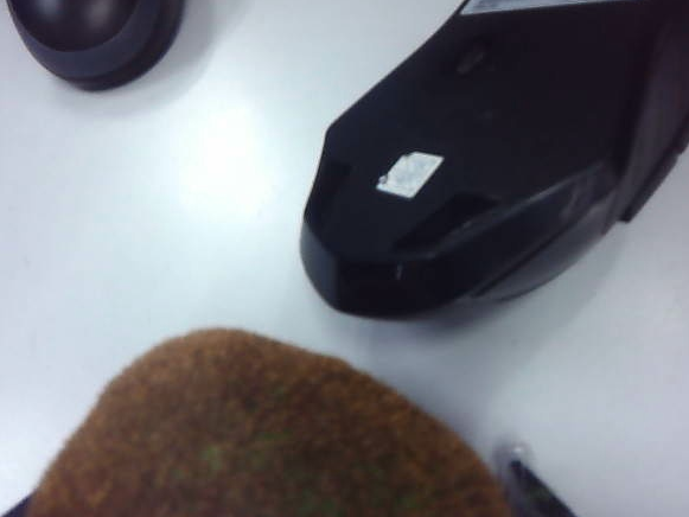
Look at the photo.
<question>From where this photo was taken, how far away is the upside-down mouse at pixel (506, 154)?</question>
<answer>That's 9.1 centimetres.</answer>
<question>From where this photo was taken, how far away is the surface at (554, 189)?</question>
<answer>That's 8.3 centimetres.</answer>
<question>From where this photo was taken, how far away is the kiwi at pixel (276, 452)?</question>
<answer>That's 6.3 centimetres.</answer>
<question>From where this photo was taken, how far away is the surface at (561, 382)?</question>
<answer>That's 11.4 centimetres.</answer>
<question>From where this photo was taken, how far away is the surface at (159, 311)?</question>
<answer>That's 14.0 centimetres.</answer>
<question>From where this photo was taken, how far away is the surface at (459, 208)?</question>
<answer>That's 9.0 centimetres.</answer>
